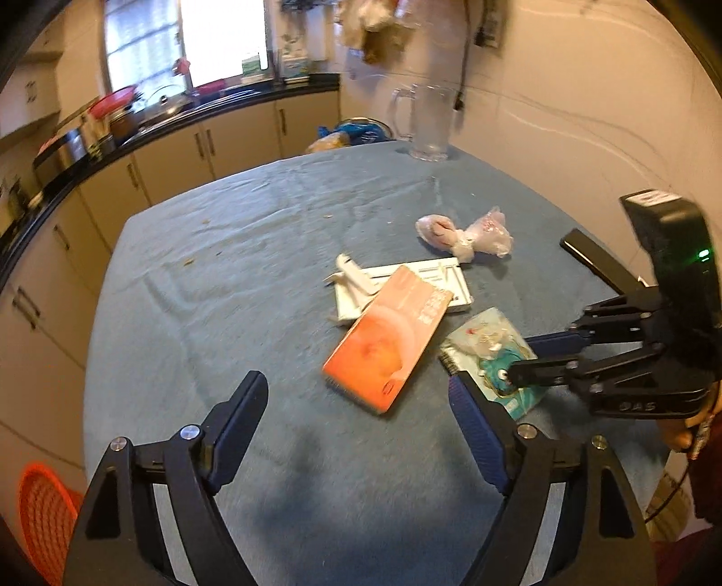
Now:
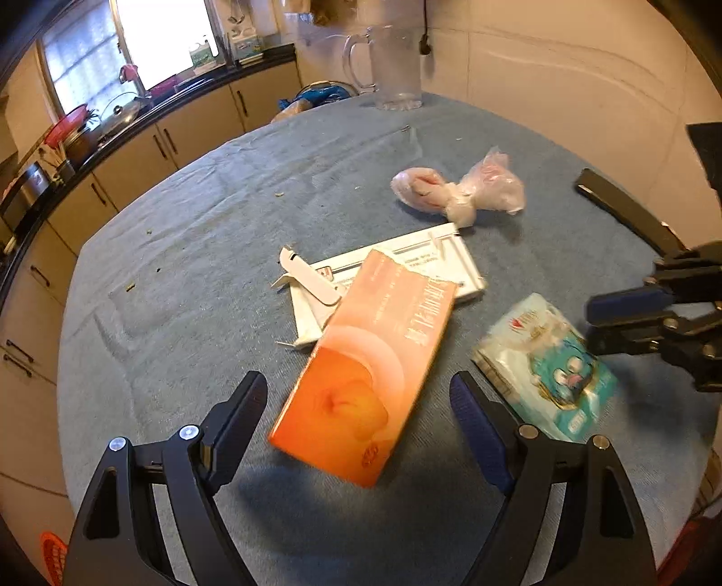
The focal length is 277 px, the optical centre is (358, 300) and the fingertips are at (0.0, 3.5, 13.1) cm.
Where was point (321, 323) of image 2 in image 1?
[362, 306]
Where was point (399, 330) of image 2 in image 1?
[414, 314]
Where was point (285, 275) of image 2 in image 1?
[335, 274]
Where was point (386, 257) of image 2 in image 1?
[410, 270]
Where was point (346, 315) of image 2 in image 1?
[382, 300]
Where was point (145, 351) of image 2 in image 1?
[203, 313]
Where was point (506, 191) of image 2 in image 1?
[498, 240]
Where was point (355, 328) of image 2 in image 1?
[388, 308]
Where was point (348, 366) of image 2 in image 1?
[381, 330]
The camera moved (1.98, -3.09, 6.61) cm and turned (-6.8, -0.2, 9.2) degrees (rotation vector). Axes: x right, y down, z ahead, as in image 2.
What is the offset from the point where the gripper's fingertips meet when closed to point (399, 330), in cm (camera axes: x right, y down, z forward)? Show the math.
Same point in image 1: (414, 314)
Lens distortion: small
Without the rotation = (414, 314) rotated by (6.8, 0.2, -9.2) degrees = (414, 272)
Shift in y = 272 - 330 = -58 px
Pixels from centre = 272 - 300 = -28 px
Depth = (focal length * move down - pixels from centre * move ahead) / shift = (277 * (-3.09) - (-28) * 6.61) / (-58) = (-855.93 - (-185.08)) / (-58) = -670.85 / (-58) = 11.6 cm
Right of the camera = (x - centre x) * depth / focal length = (399 - 358) * 11.6 / 277 = 1.7 cm
Down from the camera = (y - centre y) * depth / focal length = (330 - 300) * 11.6 / 277 = 1.3 cm
From the fingertips = (right, down, depth) - fingertips = (1.7, 1.3, 11.6) - (0.0, 3.5, 13.1) = (1.7, -2.2, -1.5) cm
Between the fingers? no
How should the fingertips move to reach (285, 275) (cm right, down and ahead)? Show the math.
Same point in image 1: (335, 274)
Lens distortion: small
Without the rotation = (335, 274) rotated by (6.8, 0.2, -9.2) degrees = (329, 245)
Shift in x = 329 - 285 = 44 px
Pixels from centre = 329 - 358 = -29 px
Depth = (focal length * move right - pixels from centre * move ahead) / shift = (277 * 1.98 - (-29) * 6.61) / 44 = (548.46 - (-191.69)) / 44 = 740.15 / 44 = 16.8 cm
Right of the camera = (x - centre x) * depth / focal length = (285 - 358) * 16.8 / 277 = -4.4 cm
Down from the camera = (y - centre y) * depth / focal length = (275 - 300) * 16.8 / 277 = -1.5 cm
From the fingertips = (right, down, depth) - fingertips = (-4.4, -1.5, 16.8) - (0.0, 3.5, 13.1) = (-4.4, -5.0, 3.7) cm
Between the fingers? no
